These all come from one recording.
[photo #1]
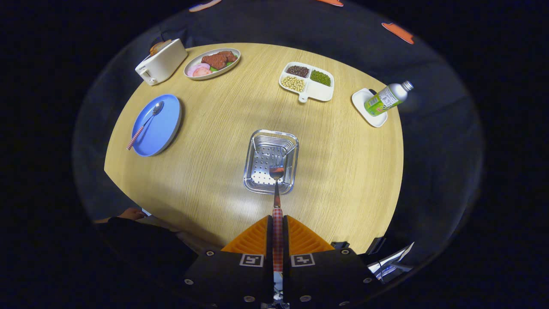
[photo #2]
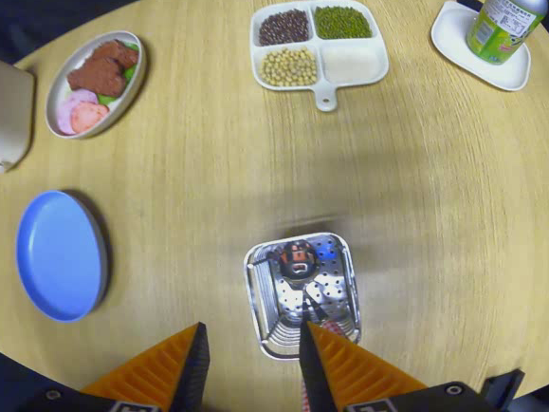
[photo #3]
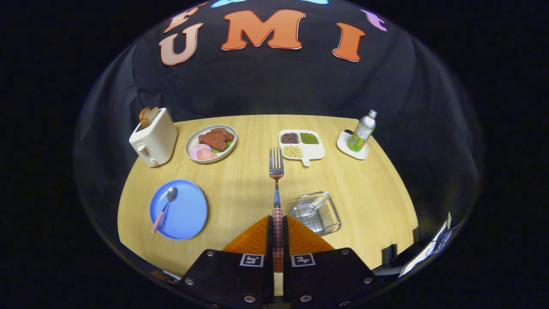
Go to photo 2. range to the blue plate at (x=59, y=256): 35.3 cm.
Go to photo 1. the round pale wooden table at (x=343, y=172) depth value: 30.9 cm.
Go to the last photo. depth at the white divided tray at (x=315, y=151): 44.6 cm.
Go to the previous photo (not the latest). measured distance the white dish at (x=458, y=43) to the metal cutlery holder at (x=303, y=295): 39.2 cm.
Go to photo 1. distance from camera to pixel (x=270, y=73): 33.0 cm.
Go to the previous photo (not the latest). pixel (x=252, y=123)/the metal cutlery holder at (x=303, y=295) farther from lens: Pixel (x=252, y=123).
